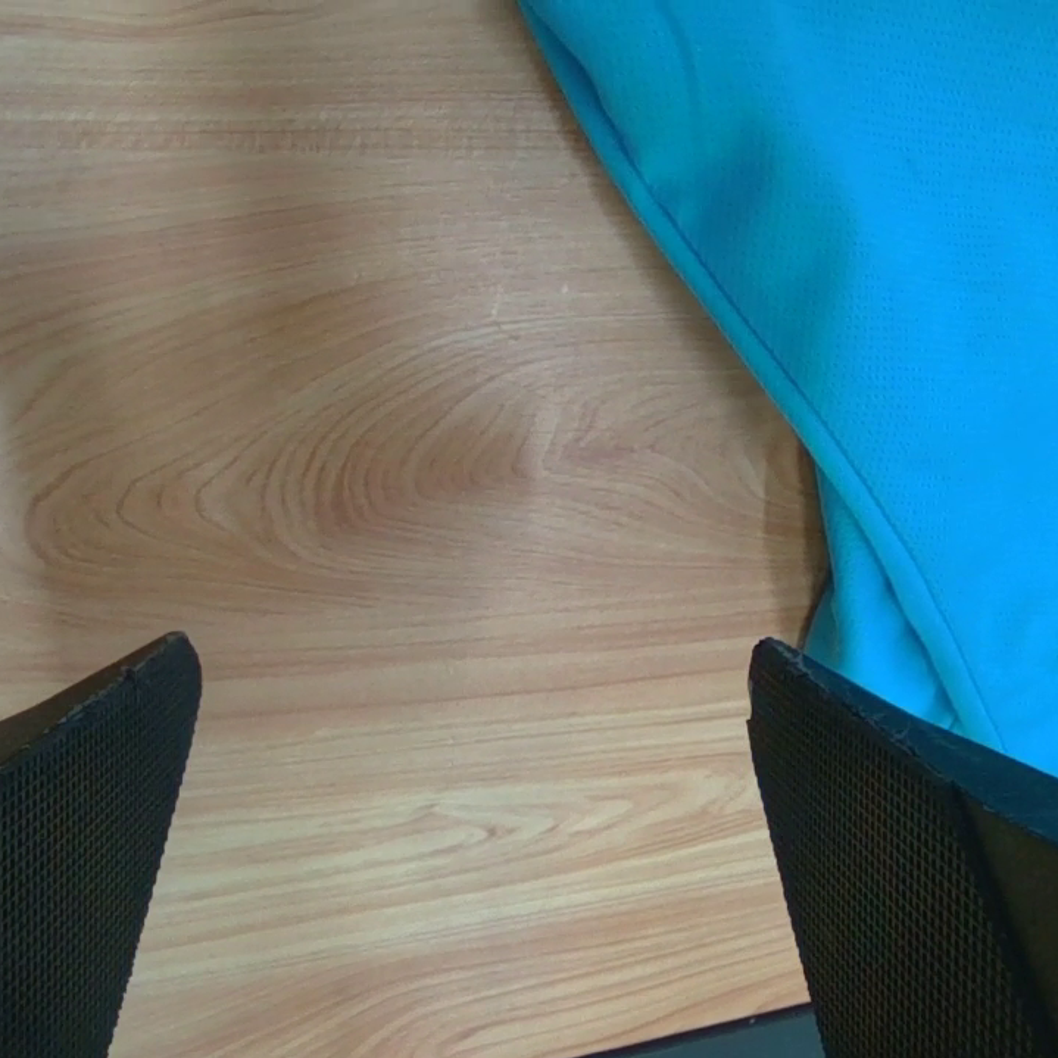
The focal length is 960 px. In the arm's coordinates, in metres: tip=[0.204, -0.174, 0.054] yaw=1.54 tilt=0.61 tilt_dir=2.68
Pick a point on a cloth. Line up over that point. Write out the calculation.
Cloth: at (1021, 218)
Going straight down, the gripper lands at: (405, 557)
Gap right in the picture ≈ 0.125 m
Gap up in the picture ≈ 0.067 m
Picture right, in the arm's axes = (cos(yaw), sin(yaw)) = (cos(1.54), sin(1.54)) = (0.031, 1.000)
Picture up, in the arm's axes = (-sin(yaw), cos(yaw)) = (-1.000, 0.031)
Move = gap right × picture right + gap up × picture up = 0.125 × (0.031, 1.000) + 0.067 × (-1.000, 0.031) = (-0.063, 0.127) m
Goal = tip + move = (0.204, -0.174) + (-0.063, 0.127) = (0.141, -0.047) m
Distance to move = √((-0.063)² + 0.127²) = 0.142 m
Lined up to begin with (within 0.02 m)? 0.142 ≥ 0.02, so no
